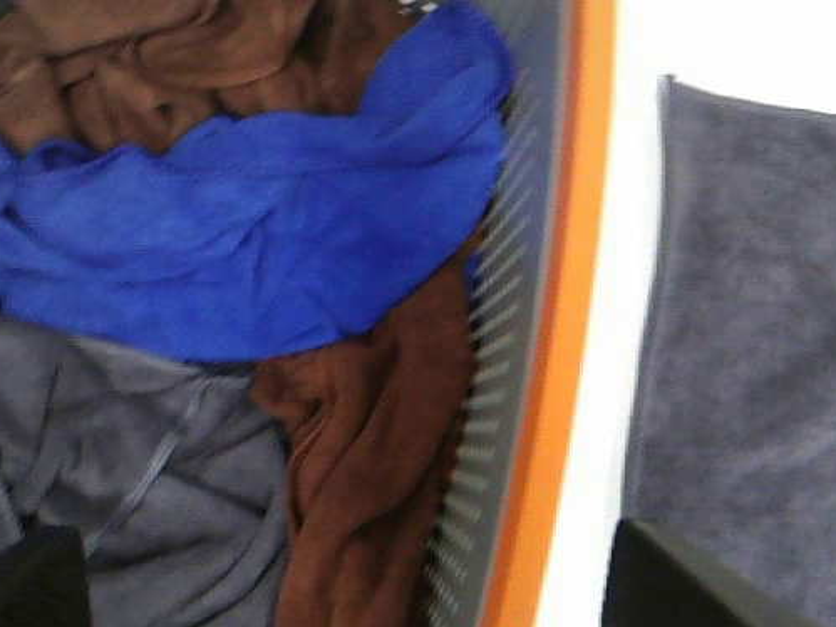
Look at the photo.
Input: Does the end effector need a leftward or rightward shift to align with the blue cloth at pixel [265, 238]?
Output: Left, as far as I can tell.
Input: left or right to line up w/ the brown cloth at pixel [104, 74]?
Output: Left, that's it.
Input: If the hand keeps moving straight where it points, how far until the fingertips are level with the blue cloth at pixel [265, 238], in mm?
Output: 263 millimeters from the fingertips.
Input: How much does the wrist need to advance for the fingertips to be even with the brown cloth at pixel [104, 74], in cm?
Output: 28.0 centimeters or so.
